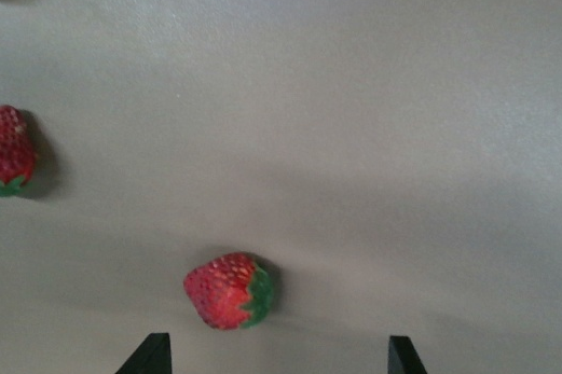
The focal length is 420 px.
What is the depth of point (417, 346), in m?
0.202
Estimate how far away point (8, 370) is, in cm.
20.1
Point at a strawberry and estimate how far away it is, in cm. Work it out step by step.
Location: (230, 291)
Edges: (197, 310), (268, 275)
Span in the image = √((268 − 197)² + (310 − 275)²) = 79 px
Actual span ≈ 3.3 cm
Depth = focal length × actual span / span in the image = 420 × 3.3 / 79 = 17.5 cm
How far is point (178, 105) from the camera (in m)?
0.175
